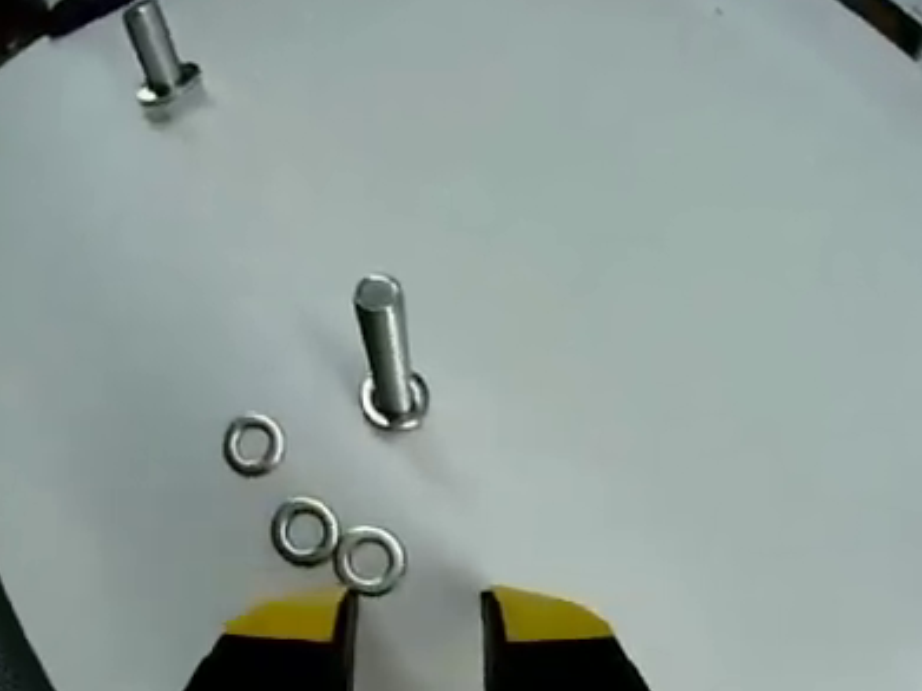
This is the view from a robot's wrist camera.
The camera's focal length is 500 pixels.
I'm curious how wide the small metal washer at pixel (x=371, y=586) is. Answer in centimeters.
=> 1.9 centimetres
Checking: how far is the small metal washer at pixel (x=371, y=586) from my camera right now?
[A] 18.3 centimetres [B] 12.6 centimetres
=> B
